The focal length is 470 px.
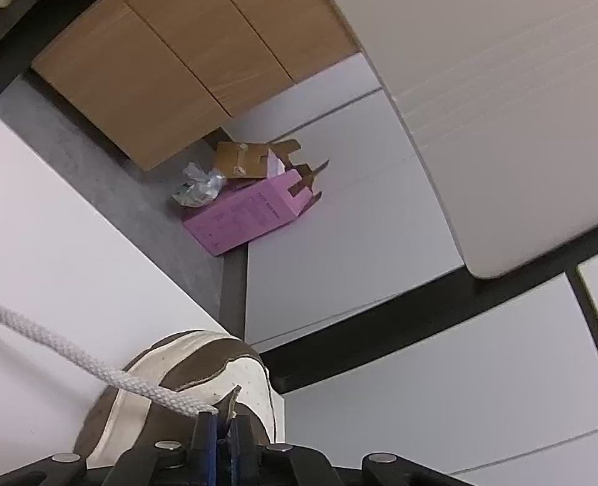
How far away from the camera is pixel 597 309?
64.1 cm

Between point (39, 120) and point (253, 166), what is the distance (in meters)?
0.49

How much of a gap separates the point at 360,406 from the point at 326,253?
372 millimetres

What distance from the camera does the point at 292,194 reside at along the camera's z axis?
1.11 m

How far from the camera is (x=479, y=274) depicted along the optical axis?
1.104 ft

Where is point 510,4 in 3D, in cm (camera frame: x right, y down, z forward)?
(12.1, -13.4, 21.7)

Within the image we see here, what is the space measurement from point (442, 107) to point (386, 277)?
2.218 feet

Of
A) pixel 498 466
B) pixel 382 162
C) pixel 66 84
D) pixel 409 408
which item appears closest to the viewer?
pixel 498 466

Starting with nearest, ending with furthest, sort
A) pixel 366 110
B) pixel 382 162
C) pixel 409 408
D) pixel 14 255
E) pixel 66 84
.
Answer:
pixel 14 255 → pixel 409 408 → pixel 66 84 → pixel 382 162 → pixel 366 110

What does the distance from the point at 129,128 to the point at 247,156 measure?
30.2cm

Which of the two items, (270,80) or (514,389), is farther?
(270,80)

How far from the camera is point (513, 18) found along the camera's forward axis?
0.22 metres

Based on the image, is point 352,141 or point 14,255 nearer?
point 14,255

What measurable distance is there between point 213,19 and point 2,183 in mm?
661

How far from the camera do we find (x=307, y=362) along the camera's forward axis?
385mm

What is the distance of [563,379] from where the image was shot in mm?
606

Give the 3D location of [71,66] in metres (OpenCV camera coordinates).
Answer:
(-0.417, -0.358, 0.786)

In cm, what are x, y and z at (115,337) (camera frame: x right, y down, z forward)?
(-10.1, 5.1, 24.1)

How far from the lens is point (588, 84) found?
0.25m

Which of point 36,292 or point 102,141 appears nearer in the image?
point 36,292

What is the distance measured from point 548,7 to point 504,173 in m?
0.11

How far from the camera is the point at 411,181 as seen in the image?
103.8 centimetres

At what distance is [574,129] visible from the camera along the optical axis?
0.27 m
